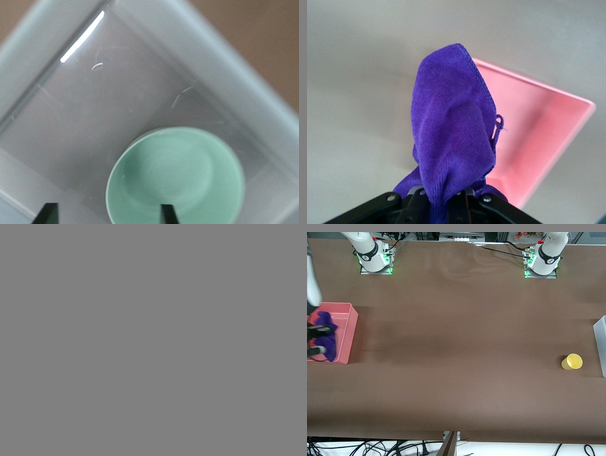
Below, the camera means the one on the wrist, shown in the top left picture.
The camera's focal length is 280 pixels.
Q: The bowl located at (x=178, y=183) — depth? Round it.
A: 0.28 meters.
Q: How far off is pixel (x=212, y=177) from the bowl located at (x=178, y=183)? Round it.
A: 0.03 meters.
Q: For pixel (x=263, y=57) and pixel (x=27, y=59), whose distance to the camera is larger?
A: Pixel (x=263, y=57).
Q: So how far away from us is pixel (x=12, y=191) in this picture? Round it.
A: 0.27 meters.
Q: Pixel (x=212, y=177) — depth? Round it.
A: 0.28 meters.
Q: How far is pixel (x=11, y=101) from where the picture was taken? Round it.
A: 0.24 meters.
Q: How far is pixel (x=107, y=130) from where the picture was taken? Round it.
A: 0.26 meters.
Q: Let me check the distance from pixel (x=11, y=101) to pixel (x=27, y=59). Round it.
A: 0.05 meters.
